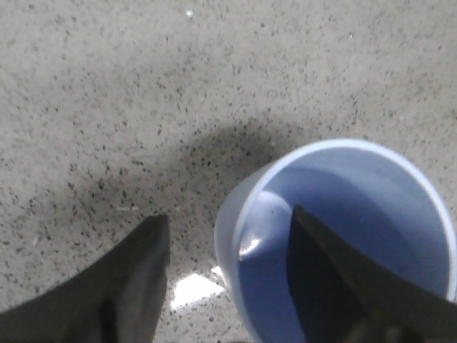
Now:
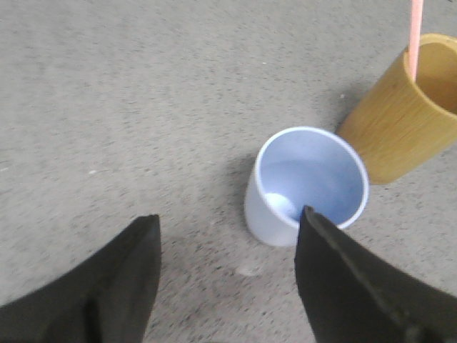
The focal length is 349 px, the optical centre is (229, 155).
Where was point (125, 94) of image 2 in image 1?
out of view
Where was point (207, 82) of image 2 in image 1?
out of view
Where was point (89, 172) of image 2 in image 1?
[187, 11]
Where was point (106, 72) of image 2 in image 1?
out of view
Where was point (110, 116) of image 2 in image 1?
out of view
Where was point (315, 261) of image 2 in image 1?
on the gripper
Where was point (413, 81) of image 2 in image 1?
out of view
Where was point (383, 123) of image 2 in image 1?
out of view
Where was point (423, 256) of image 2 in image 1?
out of view
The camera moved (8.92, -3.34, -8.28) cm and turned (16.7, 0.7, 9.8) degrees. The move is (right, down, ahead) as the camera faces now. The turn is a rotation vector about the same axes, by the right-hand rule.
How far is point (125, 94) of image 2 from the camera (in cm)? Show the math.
Same point in image 1: out of view, so can't triangulate
Depth ≈ 36.5 cm
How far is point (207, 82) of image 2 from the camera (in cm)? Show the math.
Same point in image 1: out of view, so can't triangulate
Depth ≈ 38.8 cm
